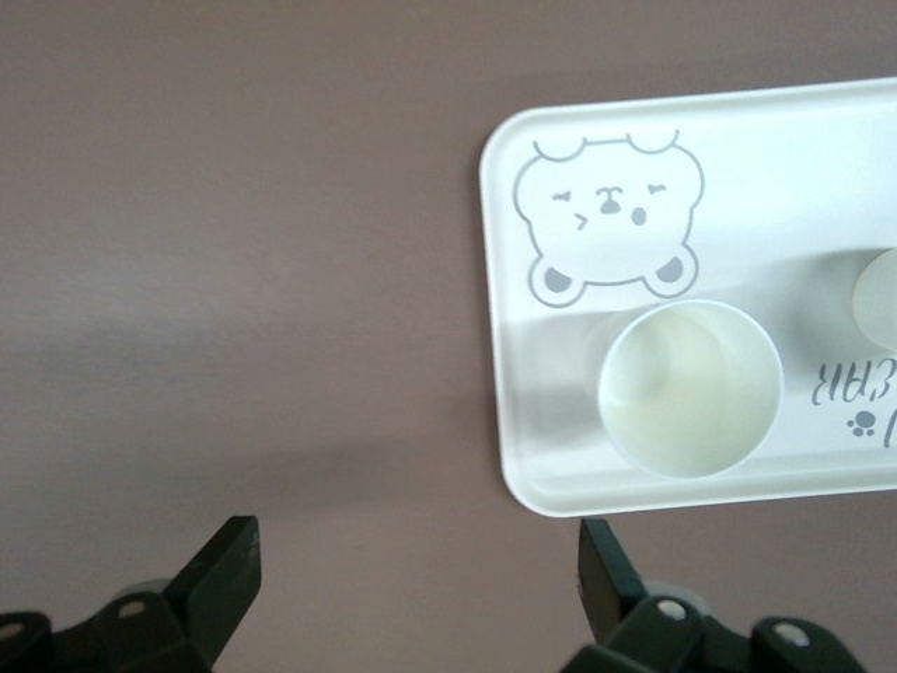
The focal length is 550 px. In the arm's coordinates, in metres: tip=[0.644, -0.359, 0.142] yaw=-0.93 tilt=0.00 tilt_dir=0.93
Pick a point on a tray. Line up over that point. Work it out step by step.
Tray: pixel (754, 196)
Spot straight below the gripper: (435, 430)
Offset right in the picture: about 0.177 m
Offset up in the picture: about 0.126 m
Picture right, in the arm's axes = (cos(yaw), sin(yaw)) = (cos(-0.93), sin(-0.93)) = (0.598, -0.802)
Picture up, in the arm's axes = (-sin(yaw), cos(yaw)) = (0.802, 0.598)
Move = offset right * picture right + offset up * picture up = 0.177 * (0.598, -0.802) + 0.126 * (0.802, 0.598) = (0.207, -0.067) m
New position = tip + move = (0.644, -0.359) + (0.207, -0.067) = (0.851, -0.426) m
Distance to move = sqrt(0.207^2 + (-0.067)^2) = 0.218 m
Already lined up (within 0.02 m)? 0.218 >= 0.02, so no
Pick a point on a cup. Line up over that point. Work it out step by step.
Cup: pixel (687, 386)
Spot straight below the gripper: (435, 430)
Offset right in the picture: about 0.142 m
Offset up in the picture: about 0.023 m
Picture right, in the arm's axes = (cos(yaw), sin(yaw)) = (cos(-0.93), sin(-0.93)) = (0.598, -0.802)
Picture up, in the arm's axes = (-sin(yaw), cos(yaw)) = (0.802, 0.598)
Move = offset right * picture right + offset up * picture up = 0.142 * (0.598, -0.802) + 0.023 * (0.802, 0.598) = (0.103, -0.100) m
New position = tip + move = (0.644, -0.359) + (0.103, -0.100) = (0.747, -0.459) m
Distance to move = sqrt(0.103^2 + (-0.100)^2) = 0.144 m
Already lined up (within 0.02 m)? 0.144 >= 0.02, so no
